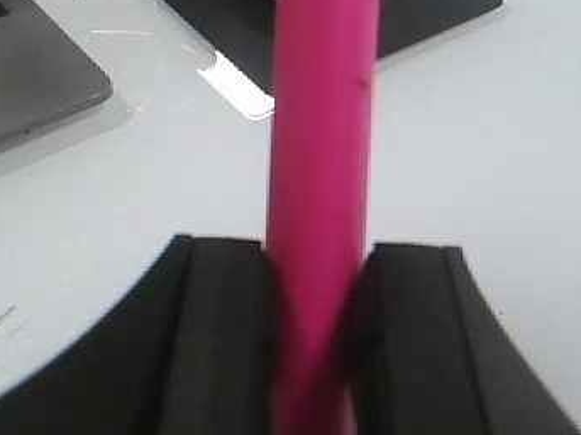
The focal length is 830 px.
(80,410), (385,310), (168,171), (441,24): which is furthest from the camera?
(441,24)

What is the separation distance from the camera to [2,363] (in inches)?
11.97

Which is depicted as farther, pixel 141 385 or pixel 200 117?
pixel 200 117

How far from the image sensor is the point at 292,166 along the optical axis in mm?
113

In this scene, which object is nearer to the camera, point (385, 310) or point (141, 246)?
point (385, 310)

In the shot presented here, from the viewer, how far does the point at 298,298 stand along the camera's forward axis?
114 millimetres

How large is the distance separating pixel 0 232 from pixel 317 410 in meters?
0.26

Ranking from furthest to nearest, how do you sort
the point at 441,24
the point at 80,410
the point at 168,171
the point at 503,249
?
the point at 441,24
the point at 168,171
the point at 503,249
the point at 80,410

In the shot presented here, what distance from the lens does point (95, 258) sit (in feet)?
1.10

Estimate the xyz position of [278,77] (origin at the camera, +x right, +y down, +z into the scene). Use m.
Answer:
(-0.002, -0.019, 0.114)

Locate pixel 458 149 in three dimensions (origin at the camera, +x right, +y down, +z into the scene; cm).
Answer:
(7.7, -3.1, 38.0)

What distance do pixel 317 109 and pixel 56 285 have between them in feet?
0.78

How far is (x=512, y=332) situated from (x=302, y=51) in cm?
22.5

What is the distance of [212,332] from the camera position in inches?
3.78

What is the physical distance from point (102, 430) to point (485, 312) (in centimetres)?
4.7

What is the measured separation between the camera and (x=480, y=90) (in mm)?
411

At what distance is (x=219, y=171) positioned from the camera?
371 mm

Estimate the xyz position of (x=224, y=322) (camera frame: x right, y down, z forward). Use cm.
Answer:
(-0.8, 1.2, 9.8)

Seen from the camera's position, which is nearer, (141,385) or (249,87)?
(141,385)

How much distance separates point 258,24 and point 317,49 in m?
0.35

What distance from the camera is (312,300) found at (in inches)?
4.48

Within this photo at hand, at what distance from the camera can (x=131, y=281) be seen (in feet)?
1.08

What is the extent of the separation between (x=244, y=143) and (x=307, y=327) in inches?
10.86
